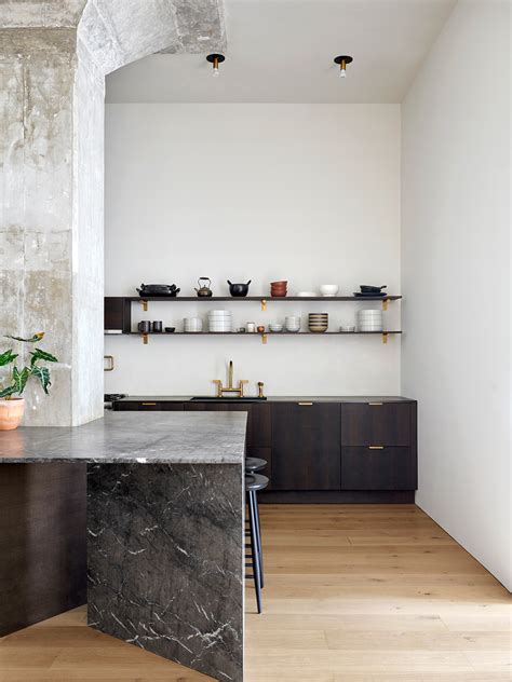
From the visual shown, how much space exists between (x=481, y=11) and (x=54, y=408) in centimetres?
331

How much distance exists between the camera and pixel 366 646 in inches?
94.2

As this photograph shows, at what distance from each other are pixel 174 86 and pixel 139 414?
3075 mm

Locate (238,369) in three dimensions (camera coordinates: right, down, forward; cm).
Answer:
(-16, 26, 518)

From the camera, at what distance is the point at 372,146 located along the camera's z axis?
523 cm

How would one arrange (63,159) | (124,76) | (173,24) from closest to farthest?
(63,159), (173,24), (124,76)

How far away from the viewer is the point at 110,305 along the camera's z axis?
4.99 m

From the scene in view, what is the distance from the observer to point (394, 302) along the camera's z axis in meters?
5.21

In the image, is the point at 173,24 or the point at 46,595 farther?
the point at 173,24

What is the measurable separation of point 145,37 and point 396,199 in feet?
8.85

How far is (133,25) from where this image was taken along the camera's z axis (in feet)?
10.6

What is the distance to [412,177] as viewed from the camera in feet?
15.9

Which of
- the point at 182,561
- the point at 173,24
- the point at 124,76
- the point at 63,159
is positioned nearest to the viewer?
the point at 182,561

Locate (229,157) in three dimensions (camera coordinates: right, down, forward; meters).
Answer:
(-0.24, -1.69, 5.25)

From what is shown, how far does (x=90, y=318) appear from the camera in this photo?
124 inches

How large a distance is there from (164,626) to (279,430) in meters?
2.39

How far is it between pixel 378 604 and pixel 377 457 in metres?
1.91

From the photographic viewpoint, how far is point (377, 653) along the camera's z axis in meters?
2.34

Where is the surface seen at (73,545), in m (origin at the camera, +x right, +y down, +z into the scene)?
(-0.86, 0.97, 2.72)

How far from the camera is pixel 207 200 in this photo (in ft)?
17.2

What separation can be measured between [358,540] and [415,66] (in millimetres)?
3641

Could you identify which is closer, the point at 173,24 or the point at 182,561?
the point at 182,561

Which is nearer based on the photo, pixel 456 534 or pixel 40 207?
pixel 40 207
